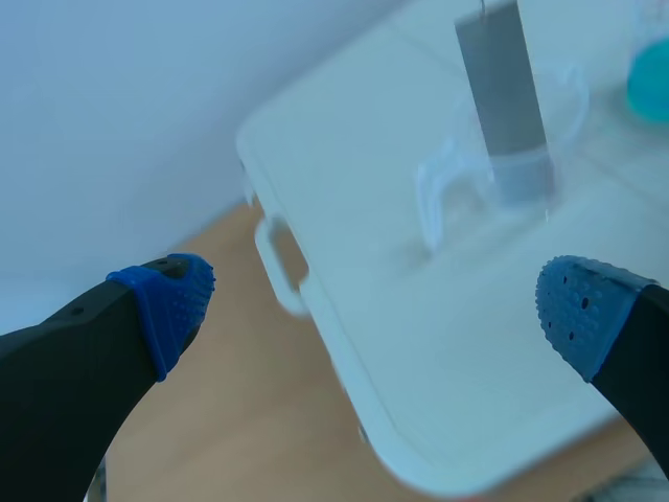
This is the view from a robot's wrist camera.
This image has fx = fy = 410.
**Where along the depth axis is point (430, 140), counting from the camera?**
16 inches

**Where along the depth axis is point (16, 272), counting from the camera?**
31 inches

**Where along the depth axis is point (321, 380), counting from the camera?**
22 inches

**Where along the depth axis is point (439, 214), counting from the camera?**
14 inches

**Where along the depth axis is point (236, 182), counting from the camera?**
34 inches

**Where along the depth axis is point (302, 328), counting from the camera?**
24 inches

